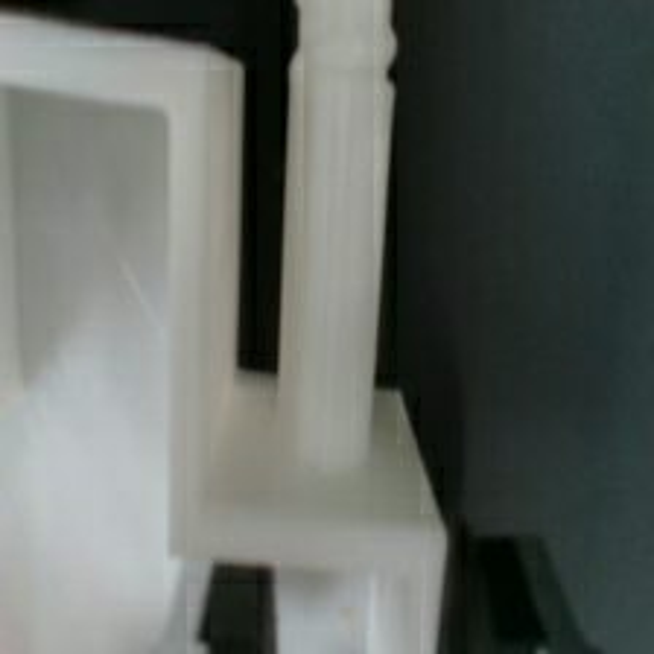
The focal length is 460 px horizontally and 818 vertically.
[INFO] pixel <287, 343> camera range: 7 centimetres
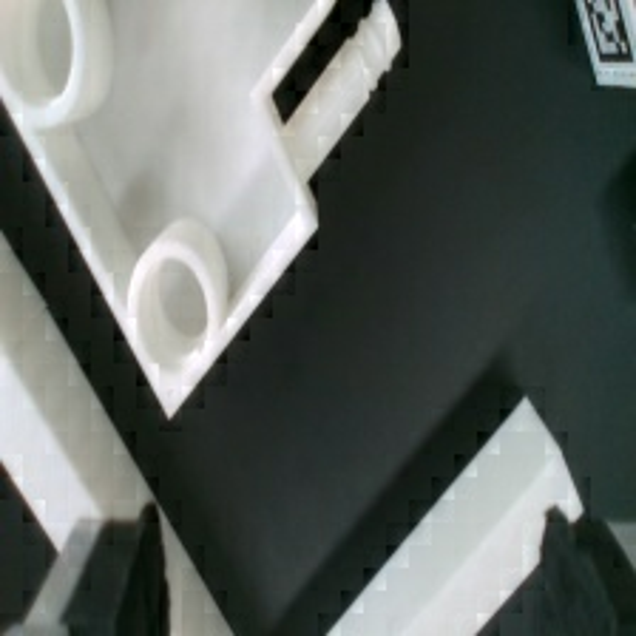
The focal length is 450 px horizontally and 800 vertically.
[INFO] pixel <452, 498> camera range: 21 centimetres
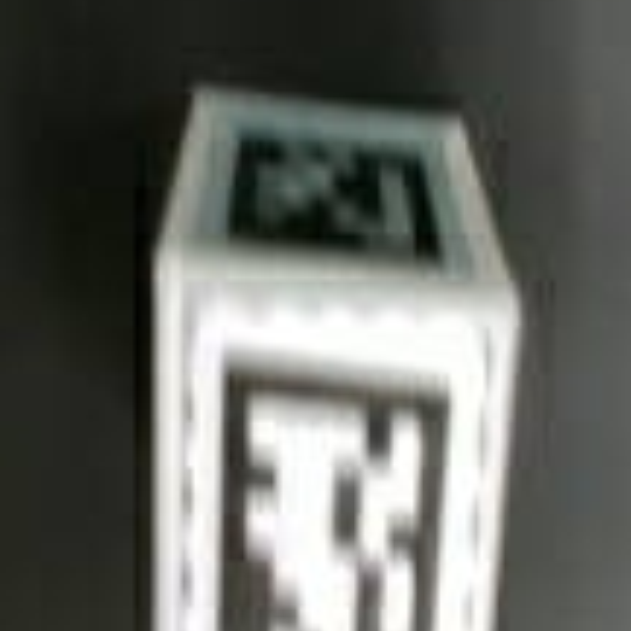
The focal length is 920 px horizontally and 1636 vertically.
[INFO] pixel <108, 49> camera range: 10 centimetres
